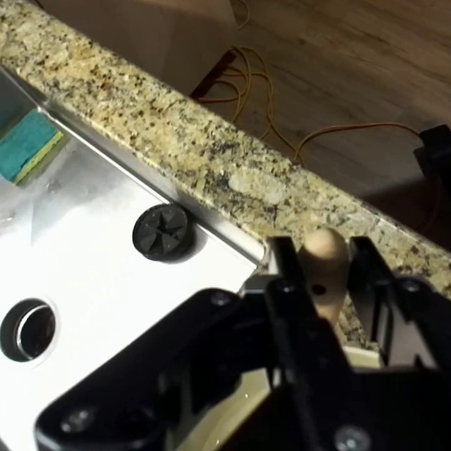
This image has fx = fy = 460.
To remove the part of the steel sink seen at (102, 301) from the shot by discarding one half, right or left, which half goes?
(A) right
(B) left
(B) left
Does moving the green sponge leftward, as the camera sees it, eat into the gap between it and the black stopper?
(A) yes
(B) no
(B) no
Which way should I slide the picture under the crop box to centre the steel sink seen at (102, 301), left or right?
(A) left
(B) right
(B) right
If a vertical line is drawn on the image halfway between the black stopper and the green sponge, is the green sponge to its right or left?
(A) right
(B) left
(B) left
